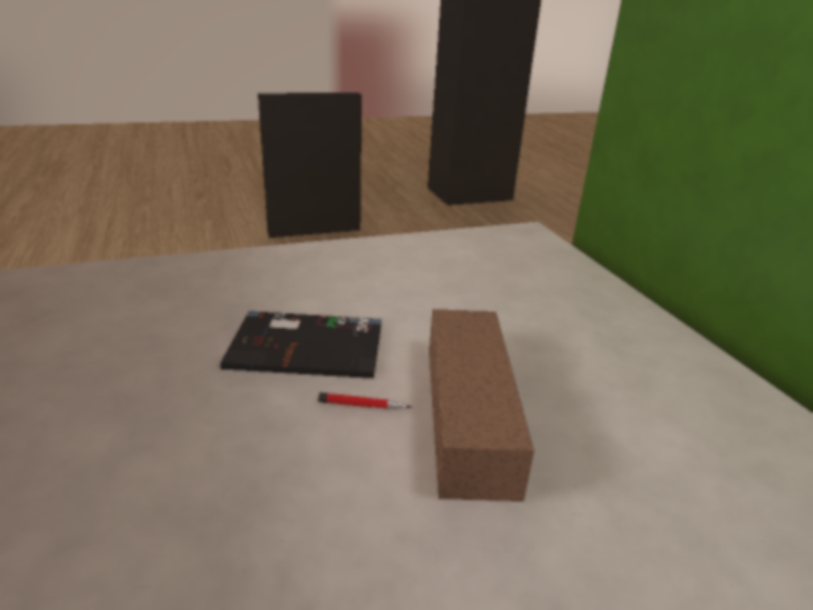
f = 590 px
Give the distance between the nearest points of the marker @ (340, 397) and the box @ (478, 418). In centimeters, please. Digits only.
2.3

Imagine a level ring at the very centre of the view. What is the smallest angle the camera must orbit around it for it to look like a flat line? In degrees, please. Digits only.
29

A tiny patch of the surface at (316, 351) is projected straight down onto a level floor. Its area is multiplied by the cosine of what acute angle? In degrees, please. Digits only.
0

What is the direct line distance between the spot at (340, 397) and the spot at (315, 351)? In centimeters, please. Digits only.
10.3

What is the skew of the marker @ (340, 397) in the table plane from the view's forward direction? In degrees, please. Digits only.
86

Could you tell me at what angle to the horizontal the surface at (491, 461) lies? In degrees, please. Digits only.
90

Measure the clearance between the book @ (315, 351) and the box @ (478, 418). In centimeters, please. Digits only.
6.7

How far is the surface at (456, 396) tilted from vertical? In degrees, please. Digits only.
90

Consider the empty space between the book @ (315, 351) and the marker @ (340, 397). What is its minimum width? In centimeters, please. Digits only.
4.4

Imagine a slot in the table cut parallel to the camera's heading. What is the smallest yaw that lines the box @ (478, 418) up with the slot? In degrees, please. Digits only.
2

